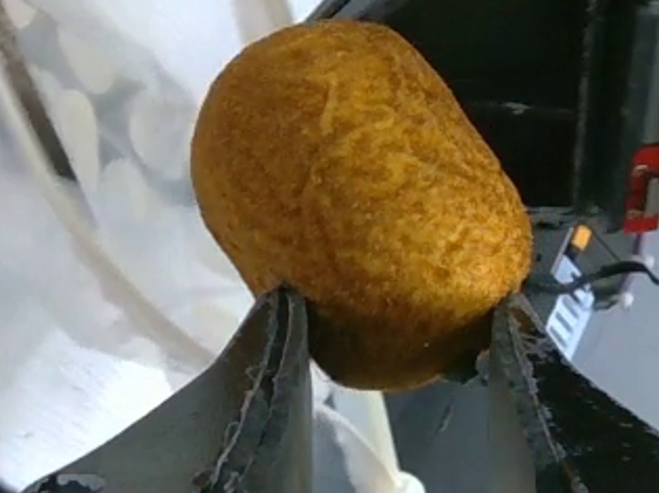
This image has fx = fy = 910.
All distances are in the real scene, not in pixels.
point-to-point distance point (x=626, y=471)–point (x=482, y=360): 5.8 cm
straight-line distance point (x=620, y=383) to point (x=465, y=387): 13.0 cm
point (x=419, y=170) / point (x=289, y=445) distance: 5.9 cm
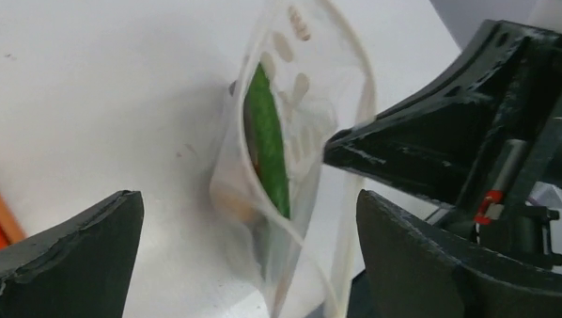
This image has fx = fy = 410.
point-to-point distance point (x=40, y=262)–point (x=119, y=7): 45.5 cm
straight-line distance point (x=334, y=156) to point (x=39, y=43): 36.3 cm
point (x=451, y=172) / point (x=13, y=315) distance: 21.2 cm
